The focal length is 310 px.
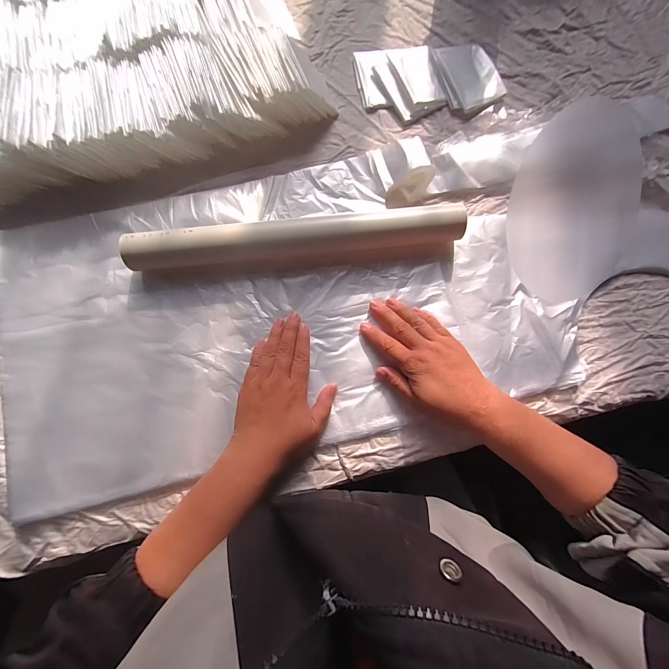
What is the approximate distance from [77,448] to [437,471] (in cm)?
45.1

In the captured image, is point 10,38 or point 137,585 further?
point 10,38

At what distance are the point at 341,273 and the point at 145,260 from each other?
0.691 feet

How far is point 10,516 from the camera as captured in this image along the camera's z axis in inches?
12.07

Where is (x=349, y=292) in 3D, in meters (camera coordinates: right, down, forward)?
(0.017, -0.048, 0.358)

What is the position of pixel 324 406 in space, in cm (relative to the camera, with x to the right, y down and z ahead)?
(-1.0, 7.4, 32.2)

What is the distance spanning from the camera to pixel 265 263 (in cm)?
35.0

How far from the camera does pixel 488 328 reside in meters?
0.350

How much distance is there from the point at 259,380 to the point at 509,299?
0.290 metres

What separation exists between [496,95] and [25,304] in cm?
60.0

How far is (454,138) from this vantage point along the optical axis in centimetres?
38.9

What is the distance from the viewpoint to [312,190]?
37.3cm

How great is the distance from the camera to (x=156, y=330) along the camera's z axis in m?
0.344

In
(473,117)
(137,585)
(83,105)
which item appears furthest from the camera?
(473,117)

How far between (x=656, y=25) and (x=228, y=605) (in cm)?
80.0

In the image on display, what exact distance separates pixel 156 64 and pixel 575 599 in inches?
22.77

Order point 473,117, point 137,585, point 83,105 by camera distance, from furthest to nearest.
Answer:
1. point 473,117
2. point 83,105
3. point 137,585

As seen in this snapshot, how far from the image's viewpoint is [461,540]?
0.244m

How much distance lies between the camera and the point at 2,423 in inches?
12.88

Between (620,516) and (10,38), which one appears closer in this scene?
(620,516)

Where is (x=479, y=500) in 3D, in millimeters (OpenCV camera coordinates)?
(228, 261, 494)

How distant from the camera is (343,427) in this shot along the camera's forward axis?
33.1 centimetres

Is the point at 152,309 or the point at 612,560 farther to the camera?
the point at 152,309
